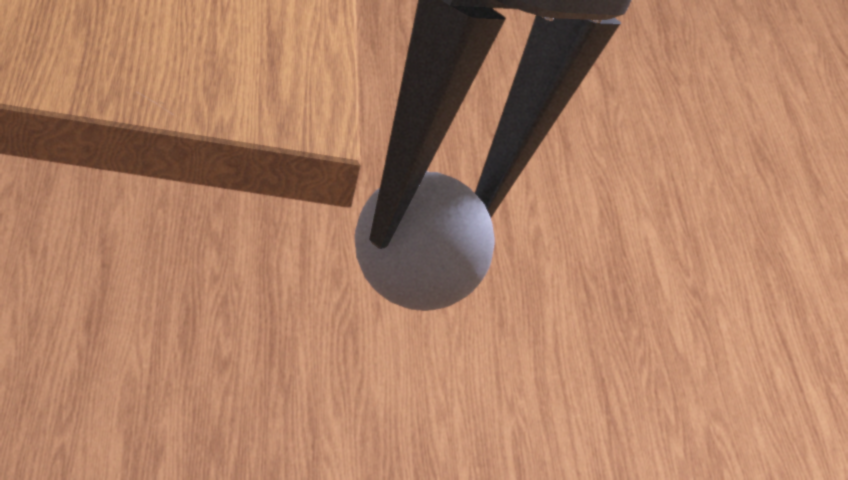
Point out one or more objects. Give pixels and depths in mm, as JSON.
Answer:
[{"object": "ball", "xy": [429, 246], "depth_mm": 808}]

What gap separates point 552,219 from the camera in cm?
258.2

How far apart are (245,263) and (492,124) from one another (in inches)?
21.34

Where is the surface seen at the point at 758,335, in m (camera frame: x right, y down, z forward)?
(0.398, 0.114, 2.447)

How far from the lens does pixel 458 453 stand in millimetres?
2128

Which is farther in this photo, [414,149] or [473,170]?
[473,170]

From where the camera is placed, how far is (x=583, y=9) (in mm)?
776

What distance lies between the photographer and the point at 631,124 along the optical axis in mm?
2852

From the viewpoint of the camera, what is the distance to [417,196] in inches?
32.06

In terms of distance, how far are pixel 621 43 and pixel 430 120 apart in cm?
233.1

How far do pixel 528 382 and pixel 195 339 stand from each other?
1.208 ft

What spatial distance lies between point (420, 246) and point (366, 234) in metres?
0.03

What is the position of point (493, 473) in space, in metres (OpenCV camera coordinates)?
(0.071, 0.240, 2.111)

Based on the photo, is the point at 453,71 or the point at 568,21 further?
the point at 568,21

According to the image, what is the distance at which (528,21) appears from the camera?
307.3cm

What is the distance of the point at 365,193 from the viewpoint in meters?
2.54

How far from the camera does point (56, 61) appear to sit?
111.5cm

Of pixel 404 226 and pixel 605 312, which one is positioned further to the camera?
pixel 605 312
